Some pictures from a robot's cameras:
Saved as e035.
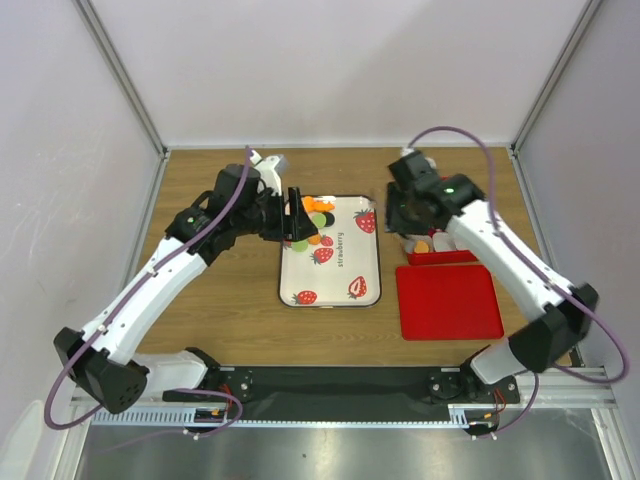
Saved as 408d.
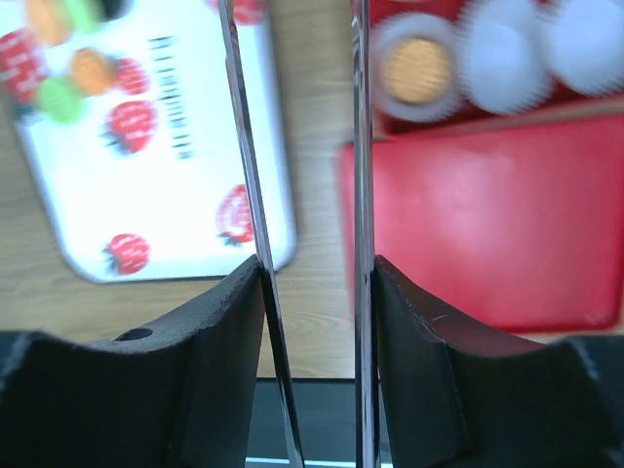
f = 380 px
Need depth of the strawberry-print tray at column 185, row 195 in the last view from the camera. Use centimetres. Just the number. 38.1
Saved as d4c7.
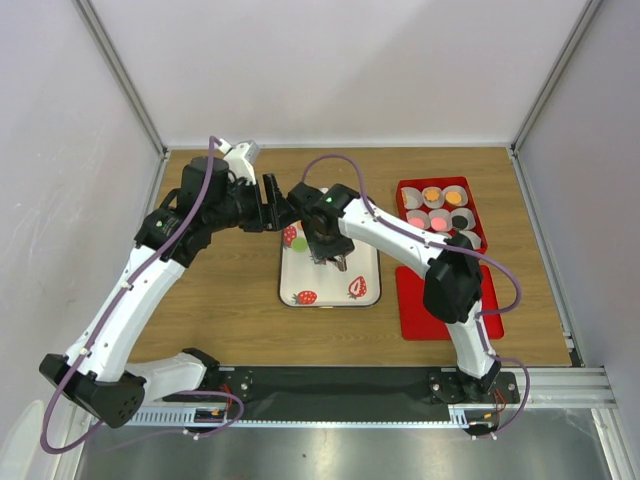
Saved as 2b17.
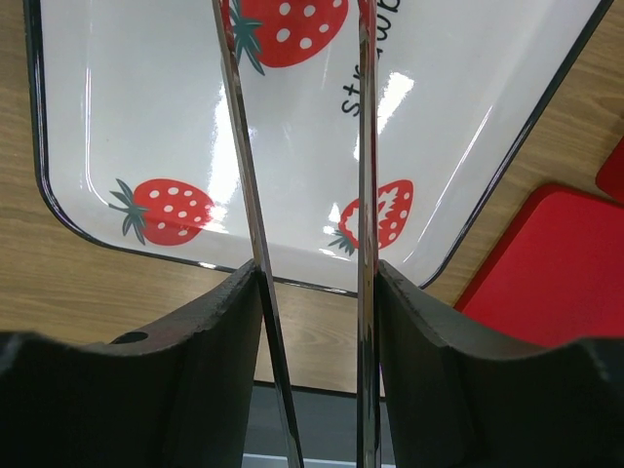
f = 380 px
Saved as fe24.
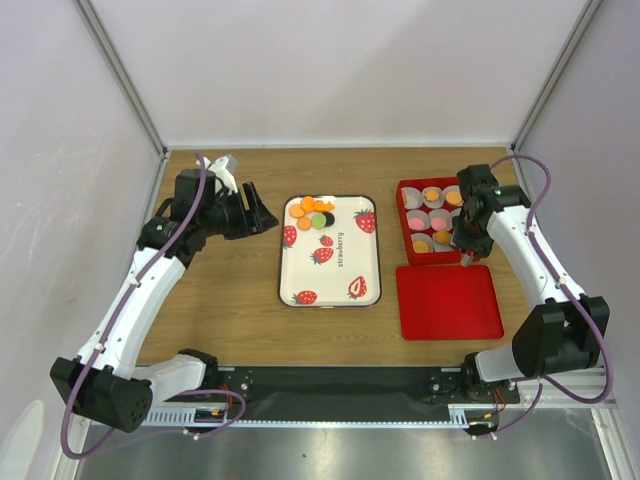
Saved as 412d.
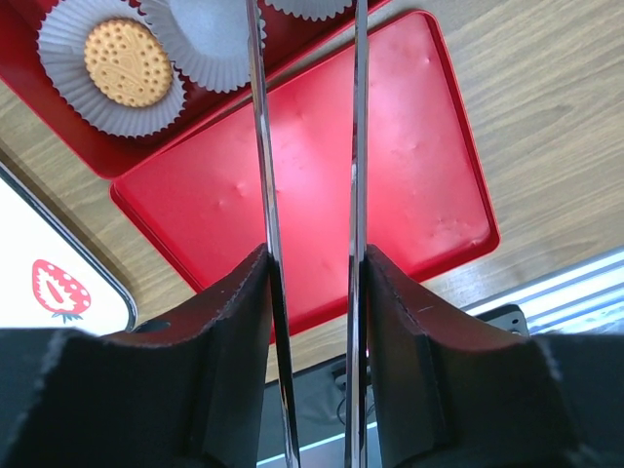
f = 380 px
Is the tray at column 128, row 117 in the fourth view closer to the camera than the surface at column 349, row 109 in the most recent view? Yes
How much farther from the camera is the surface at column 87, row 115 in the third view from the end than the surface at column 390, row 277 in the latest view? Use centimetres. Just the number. 10.4
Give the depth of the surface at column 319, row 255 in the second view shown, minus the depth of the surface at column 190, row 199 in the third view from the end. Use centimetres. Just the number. 14.2
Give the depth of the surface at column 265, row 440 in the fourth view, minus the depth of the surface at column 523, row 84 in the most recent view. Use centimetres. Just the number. 13.8
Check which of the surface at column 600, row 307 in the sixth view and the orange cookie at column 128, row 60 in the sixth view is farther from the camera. surface at column 600, row 307 in the sixth view
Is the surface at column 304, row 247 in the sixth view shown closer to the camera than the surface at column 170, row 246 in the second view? Yes
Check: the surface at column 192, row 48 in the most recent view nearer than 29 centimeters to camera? Yes
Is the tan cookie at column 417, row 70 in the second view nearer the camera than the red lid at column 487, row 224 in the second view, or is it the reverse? tan cookie
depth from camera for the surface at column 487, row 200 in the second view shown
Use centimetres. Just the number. 33.8
